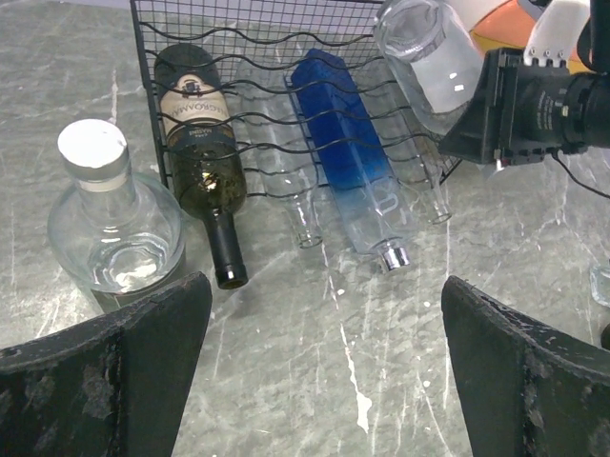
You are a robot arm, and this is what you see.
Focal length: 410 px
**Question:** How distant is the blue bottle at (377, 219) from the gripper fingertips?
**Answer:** 311 millimeters.

